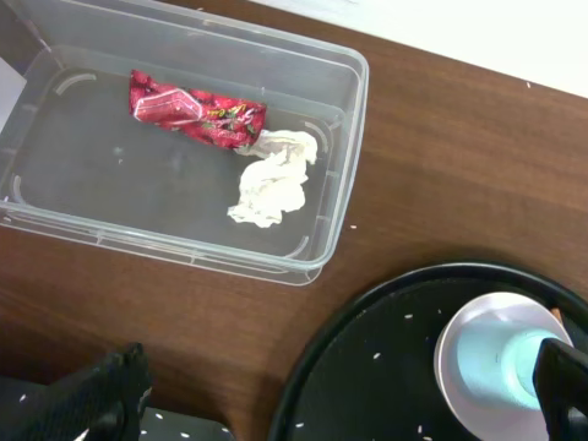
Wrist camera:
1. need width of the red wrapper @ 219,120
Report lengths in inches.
Close to 1.8 inches.
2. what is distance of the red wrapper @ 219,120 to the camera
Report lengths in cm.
It's roughly 38.1 centimetres from the lens.
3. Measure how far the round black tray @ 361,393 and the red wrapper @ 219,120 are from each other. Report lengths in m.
Roughly 0.284 metres.
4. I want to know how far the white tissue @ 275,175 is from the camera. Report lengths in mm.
Maybe 363 millimetres.
